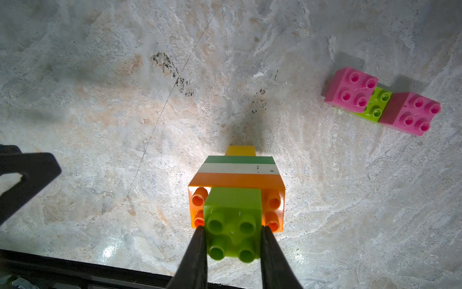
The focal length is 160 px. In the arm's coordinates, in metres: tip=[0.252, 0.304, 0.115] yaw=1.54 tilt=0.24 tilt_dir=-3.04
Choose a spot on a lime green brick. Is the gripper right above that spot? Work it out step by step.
Lime green brick: at (233, 207)
Spot straight below the gripper: (236, 235)
Gap right in the picture ≈ -0.001 m
Gap up in the picture ≈ 0.021 m
Picture right, in the arm's axes = (cos(yaw), sin(yaw)) = (cos(1.54), sin(1.54)) = (0.031, 1.000)
Picture up, in the arm's axes = (-sin(yaw), cos(yaw)) = (-1.000, 0.031)
Move = gap right * picture right + gap up * picture up = -0.001 * (0.031, 1.000) + 0.021 * (-1.000, 0.031) = (-0.021, 0.000) m
Goal = tip + move = (0.252, 0.304) + (-0.021, 0.000) = (0.231, 0.304) m
Distance to move = sqrt((-0.021)^2 + 0.000^2) = 0.021 m
Lined up (within 0.02 m)? 0.021 >= 0.02, so no
